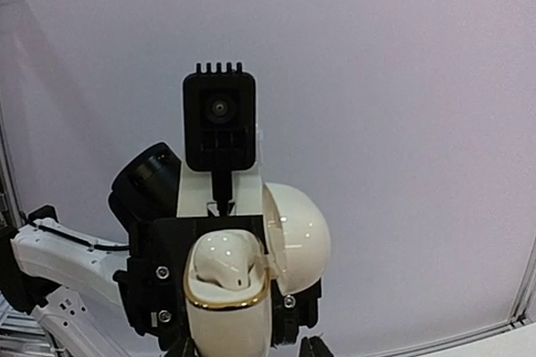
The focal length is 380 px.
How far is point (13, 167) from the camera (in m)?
0.548
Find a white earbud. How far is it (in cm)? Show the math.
Position in the image: (224, 254)
Edges: (193, 247), (252, 265)
Size in pixels = sqrt((252 - 193)^2 + (265 - 247)^2) = 62 px
Physical size: about 1.5 cm
Distance = focal length * physical size / size in pixels = 380 * 1.5 / 62 = 9.2 cm
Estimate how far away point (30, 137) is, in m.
0.535
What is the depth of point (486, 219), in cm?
60.3
